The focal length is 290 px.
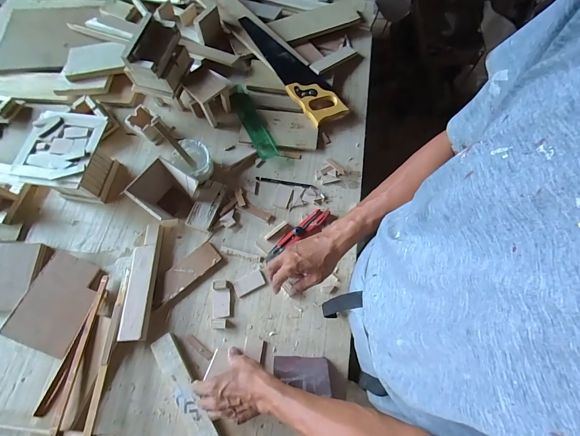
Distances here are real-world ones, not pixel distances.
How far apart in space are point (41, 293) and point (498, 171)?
77.7cm

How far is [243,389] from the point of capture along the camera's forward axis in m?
0.441

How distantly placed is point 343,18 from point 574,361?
976mm

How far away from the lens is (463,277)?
222 mm

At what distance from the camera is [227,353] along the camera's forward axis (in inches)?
21.56

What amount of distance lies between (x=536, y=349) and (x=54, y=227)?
34.04 inches

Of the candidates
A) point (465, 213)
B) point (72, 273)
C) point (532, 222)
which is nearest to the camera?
point (532, 222)

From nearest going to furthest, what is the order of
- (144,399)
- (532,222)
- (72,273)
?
(532,222) < (144,399) < (72,273)

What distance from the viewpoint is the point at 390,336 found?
284 millimetres

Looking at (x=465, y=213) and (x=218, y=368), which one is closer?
(x=465, y=213)

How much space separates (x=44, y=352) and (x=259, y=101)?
723 mm

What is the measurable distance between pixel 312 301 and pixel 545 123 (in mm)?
475

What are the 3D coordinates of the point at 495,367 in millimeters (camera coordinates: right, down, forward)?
(120, 88, 169)

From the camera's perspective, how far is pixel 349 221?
1.507 ft

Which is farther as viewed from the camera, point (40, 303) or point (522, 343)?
point (40, 303)

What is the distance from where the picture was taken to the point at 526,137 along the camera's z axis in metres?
0.188

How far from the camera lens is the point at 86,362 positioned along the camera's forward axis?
553 millimetres

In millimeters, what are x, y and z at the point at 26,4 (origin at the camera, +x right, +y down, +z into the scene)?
(-914, -738, 1001)

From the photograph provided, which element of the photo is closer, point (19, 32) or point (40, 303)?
point (40, 303)

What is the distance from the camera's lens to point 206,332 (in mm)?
571

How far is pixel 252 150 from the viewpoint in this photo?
0.714 meters

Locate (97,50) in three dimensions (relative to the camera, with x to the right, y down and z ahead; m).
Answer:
(-0.558, -0.484, 0.838)

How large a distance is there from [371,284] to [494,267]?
0.560 ft
